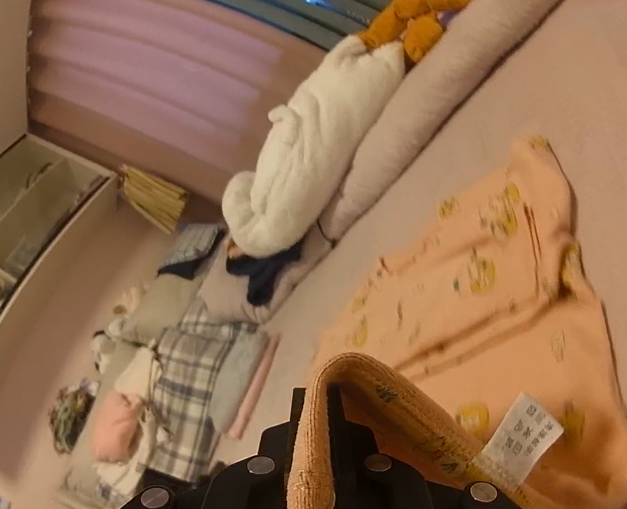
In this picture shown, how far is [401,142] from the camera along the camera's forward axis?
0.487 metres

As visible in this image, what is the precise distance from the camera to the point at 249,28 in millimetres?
1110

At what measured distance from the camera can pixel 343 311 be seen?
0.435 m

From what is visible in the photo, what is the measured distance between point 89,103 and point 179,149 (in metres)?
0.586

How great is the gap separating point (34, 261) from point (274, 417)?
133.4 centimetres

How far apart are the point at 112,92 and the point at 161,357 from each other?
4.214 feet

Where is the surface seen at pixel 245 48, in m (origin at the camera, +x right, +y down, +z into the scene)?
(-0.260, -0.834, 1.170)

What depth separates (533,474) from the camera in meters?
0.101

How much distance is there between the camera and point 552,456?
102mm

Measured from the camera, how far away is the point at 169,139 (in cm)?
148.4

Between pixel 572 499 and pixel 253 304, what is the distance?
83.6 cm

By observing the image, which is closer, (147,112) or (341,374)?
(341,374)

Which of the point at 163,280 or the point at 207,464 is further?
the point at 163,280

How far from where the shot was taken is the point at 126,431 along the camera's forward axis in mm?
730

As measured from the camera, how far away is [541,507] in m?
0.080

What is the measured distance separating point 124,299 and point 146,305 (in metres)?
0.172

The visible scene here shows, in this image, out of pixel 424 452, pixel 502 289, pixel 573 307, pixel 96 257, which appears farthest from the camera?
pixel 96 257

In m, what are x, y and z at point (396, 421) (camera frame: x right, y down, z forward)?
(0.027, 0.052, 0.097)

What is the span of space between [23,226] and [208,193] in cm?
99.4

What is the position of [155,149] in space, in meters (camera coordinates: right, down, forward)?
(-0.767, -0.542, 1.516)

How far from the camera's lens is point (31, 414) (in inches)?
37.94

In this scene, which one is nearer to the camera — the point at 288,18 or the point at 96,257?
the point at 288,18

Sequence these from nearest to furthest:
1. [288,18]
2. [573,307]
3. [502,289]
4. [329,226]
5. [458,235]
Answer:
[573,307] < [502,289] < [458,235] < [329,226] < [288,18]
